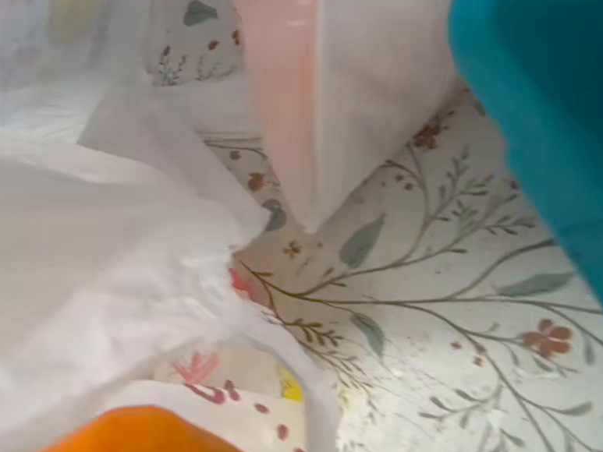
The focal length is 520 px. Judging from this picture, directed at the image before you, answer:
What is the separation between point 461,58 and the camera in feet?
0.64

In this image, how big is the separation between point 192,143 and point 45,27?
0.768ft

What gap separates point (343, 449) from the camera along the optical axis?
0.28 m

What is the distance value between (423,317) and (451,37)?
5.14 inches

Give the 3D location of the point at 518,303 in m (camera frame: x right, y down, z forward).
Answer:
(0.091, 0.034, 0.268)

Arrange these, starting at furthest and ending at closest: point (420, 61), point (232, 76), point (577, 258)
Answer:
point (232, 76) > point (420, 61) > point (577, 258)

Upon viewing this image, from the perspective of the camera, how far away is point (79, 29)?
437 millimetres

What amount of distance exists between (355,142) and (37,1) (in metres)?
0.38

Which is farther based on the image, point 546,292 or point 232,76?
point 232,76

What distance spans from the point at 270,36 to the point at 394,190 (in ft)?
0.34

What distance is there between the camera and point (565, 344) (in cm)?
25.8

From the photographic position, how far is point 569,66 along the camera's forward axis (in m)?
0.23

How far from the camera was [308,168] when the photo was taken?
26.8 centimetres

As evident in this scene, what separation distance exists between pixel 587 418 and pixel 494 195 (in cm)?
9.6

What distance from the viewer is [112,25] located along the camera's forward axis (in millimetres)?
419

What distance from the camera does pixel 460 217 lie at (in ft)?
0.94

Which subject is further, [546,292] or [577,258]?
[546,292]

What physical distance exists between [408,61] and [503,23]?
0.176 ft

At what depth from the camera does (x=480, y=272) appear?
10.93 inches

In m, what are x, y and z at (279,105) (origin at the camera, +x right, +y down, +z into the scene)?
(-0.013, -0.052, 0.259)

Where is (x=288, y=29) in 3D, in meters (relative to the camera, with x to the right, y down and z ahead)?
(-0.009, -0.075, 0.233)

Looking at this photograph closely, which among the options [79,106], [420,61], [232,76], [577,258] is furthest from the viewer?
[79,106]
